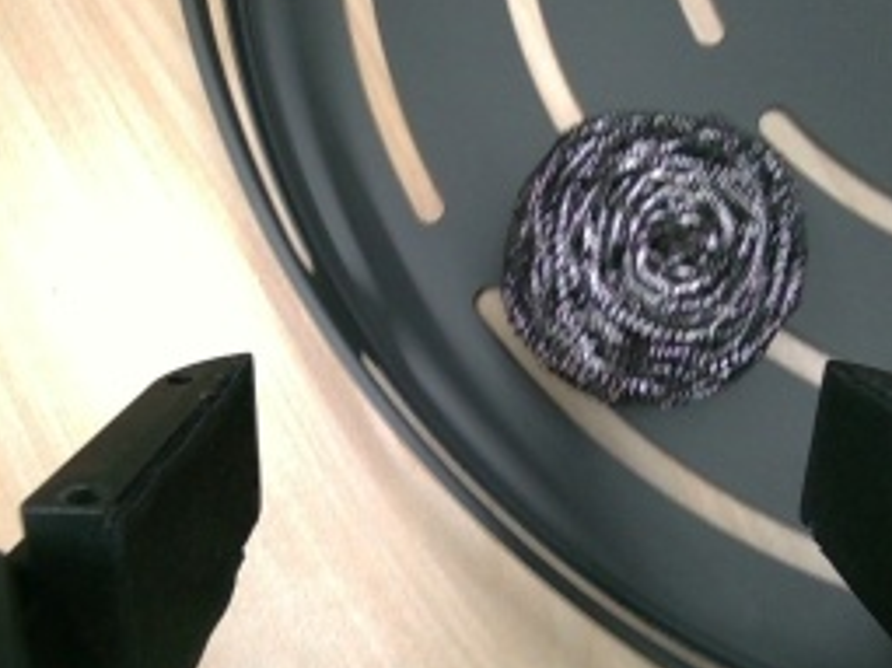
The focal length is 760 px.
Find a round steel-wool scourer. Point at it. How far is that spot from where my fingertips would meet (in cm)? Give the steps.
Where the fingertips would meet: at (517, 386), depth: about 11.2 cm
Round steel-wool scourer: at (655, 250), depth: about 14.3 cm
Ahead = object depth - fingertip depth = 14.3 - 11.2 = 3.1 cm
Right of the fingertips: about 2.9 cm
Down from the fingertips: about -2.4 cm
Total distance = sqrt(ahead^2 + right^2 + down^2) = sqrt(3.1^2 + 2.9^2 + (-2.4)^2) = 4.9 cm
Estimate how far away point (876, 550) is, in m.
0.086
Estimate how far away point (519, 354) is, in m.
0.186
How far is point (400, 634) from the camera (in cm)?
18.5
